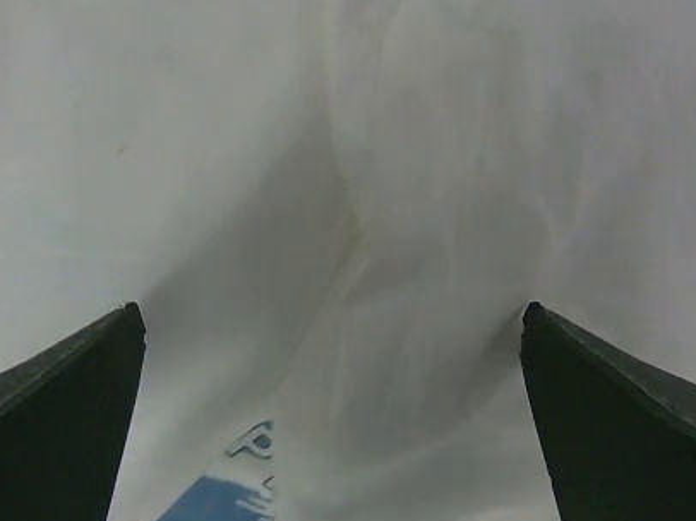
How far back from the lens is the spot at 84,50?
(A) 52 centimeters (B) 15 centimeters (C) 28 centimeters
B
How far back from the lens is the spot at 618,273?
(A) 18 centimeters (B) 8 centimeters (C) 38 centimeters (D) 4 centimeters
A
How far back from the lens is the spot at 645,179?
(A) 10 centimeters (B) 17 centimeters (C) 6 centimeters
B
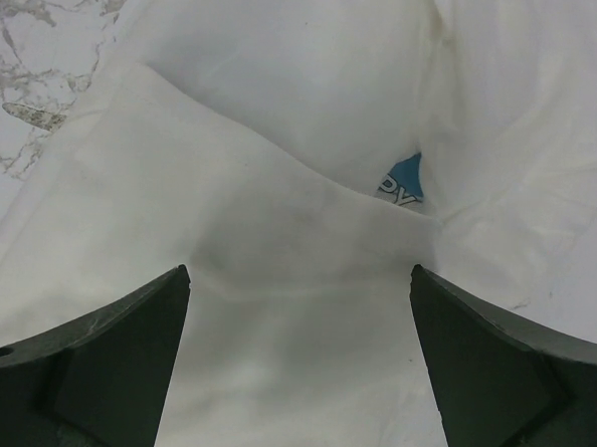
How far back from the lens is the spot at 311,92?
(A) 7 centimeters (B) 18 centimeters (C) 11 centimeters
B
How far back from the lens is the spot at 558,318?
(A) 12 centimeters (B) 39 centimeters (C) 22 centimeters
C
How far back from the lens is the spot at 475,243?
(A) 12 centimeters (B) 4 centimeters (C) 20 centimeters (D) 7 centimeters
C
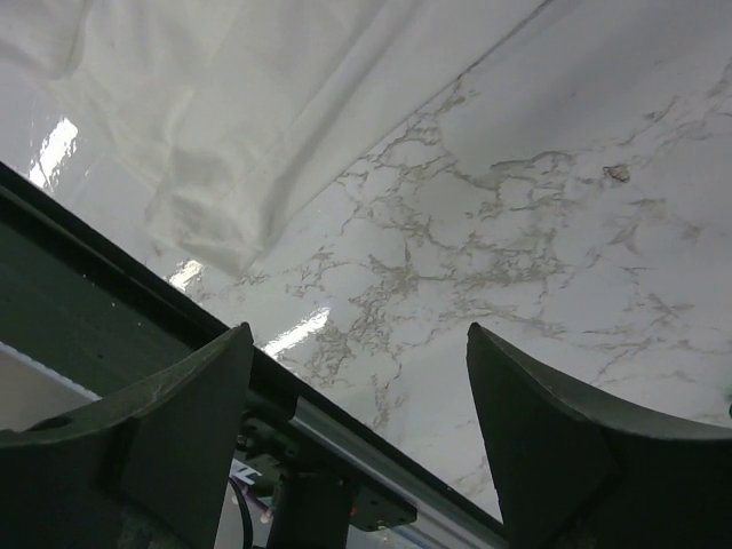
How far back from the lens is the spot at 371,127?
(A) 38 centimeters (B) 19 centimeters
B
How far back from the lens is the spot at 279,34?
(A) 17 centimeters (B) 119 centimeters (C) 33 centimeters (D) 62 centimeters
A
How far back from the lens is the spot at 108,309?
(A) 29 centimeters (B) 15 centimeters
A
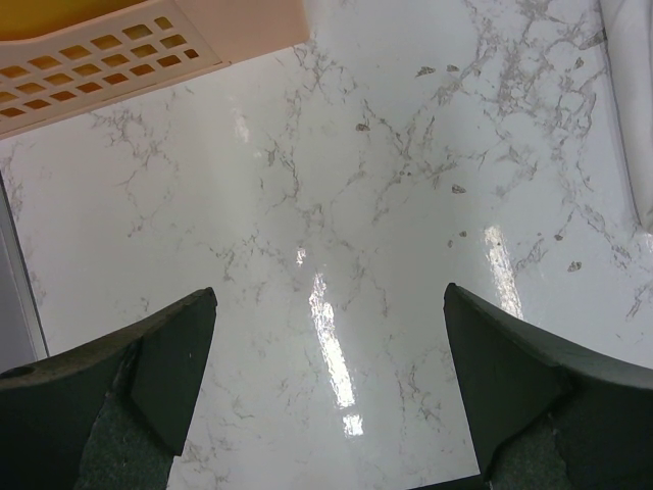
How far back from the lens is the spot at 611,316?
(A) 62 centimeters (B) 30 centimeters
B
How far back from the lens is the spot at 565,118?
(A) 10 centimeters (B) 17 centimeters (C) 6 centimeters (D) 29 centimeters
D
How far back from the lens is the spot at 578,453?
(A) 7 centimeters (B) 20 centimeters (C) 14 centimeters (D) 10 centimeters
A
